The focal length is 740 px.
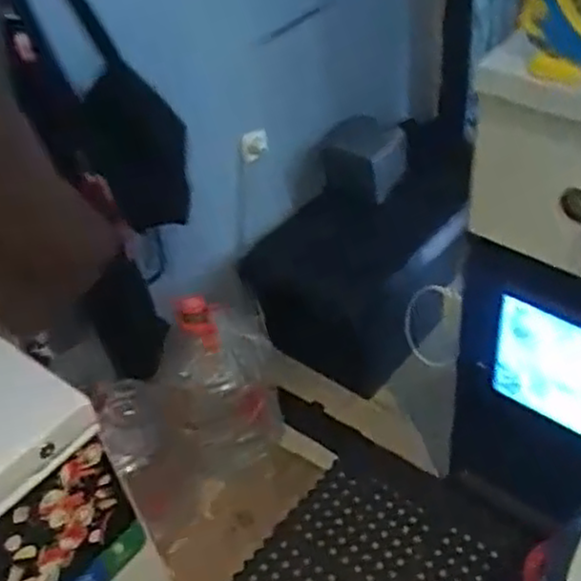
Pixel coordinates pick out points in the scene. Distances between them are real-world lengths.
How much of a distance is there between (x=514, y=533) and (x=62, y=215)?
3.799 feet

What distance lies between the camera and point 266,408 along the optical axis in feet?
5.62

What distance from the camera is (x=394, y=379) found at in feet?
6.01

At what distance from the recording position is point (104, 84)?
1304 mm

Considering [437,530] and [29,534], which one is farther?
[437,530]

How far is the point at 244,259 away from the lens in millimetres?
2006

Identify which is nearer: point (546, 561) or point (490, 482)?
point (546, 561)

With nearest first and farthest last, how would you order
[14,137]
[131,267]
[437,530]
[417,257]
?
1. [14,137]
2. [131,267]
3. [437,530]
4. [417,257]

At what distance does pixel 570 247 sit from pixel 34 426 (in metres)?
0.79

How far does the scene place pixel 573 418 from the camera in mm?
1241

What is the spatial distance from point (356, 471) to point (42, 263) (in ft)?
3.01

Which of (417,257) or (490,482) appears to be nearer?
(490,482)

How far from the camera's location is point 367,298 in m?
1.94

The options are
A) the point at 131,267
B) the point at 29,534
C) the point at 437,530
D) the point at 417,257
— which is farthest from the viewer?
the point at 417,257

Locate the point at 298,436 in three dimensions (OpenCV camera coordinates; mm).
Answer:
(21, 358, 1781)

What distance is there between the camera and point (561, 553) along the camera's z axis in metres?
1.20

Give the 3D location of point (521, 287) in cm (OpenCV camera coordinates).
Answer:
(39.7, -0.3, 124.0)

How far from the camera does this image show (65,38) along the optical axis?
1.42 meters

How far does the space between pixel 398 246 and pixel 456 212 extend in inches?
6.91

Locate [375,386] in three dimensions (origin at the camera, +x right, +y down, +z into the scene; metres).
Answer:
(0.226, 0.257, 1.921)

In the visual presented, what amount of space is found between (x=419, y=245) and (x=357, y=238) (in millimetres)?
169

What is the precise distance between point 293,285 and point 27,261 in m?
0.87

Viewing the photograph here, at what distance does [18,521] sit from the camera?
944mm
